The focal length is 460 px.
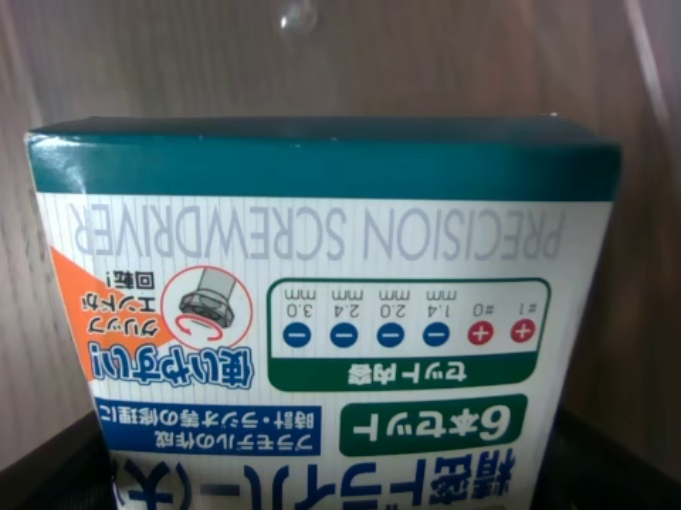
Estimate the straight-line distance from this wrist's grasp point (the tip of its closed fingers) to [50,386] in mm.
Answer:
89

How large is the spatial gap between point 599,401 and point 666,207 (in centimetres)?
5.4

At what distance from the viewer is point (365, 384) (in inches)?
2.44

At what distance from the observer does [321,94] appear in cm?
12.2

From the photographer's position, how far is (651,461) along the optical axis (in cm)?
12.8

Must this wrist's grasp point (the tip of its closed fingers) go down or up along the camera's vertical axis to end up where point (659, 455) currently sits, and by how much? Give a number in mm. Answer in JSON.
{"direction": "down", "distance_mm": 20}

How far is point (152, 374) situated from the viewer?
6.1 centimetres

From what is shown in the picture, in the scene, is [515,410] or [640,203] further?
[640,203]

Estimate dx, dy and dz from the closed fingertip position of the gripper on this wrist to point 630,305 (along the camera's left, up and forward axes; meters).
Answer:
(-0.081, 0.021, 0.030)

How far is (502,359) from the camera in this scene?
6.2cm

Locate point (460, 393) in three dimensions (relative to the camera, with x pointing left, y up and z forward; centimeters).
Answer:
(-1.6, -1.9, 6.4)

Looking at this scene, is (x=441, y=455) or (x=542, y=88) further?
(x=542, y=88)

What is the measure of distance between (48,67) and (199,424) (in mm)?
115

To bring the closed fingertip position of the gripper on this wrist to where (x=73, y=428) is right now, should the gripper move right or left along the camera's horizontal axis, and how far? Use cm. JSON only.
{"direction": "left", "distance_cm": 3.7}

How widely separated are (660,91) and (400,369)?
10.9 centimetres

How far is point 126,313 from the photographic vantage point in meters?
0.058

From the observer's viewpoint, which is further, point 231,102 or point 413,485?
point 231,102

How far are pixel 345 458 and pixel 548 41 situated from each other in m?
0.112

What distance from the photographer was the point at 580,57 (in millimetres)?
119

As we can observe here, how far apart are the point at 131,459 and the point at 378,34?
4.34 inches

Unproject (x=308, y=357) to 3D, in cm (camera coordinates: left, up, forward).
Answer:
(0.4, -1.3, 6.0)

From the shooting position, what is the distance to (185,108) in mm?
123

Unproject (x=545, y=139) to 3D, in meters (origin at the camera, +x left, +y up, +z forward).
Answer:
(-0.024, 0.014, 0.055)

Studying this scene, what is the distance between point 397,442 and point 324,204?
0.118 feet

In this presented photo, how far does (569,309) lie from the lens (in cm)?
6.1
